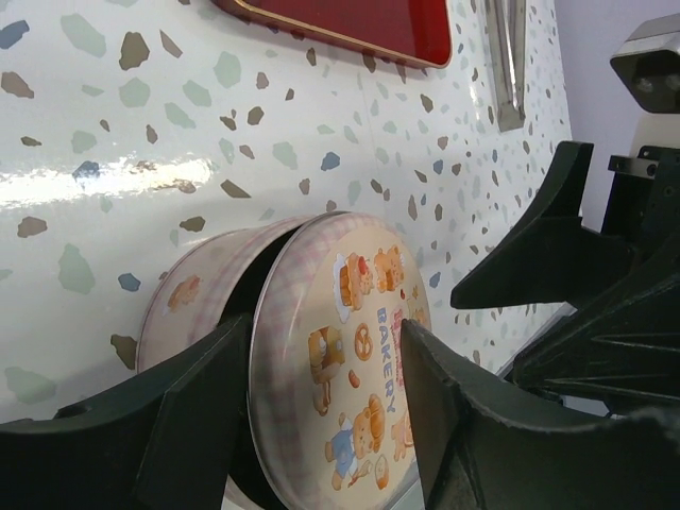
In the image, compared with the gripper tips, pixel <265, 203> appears higher.
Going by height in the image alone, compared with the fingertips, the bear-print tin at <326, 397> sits lower.
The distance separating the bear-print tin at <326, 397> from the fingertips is 26mm.
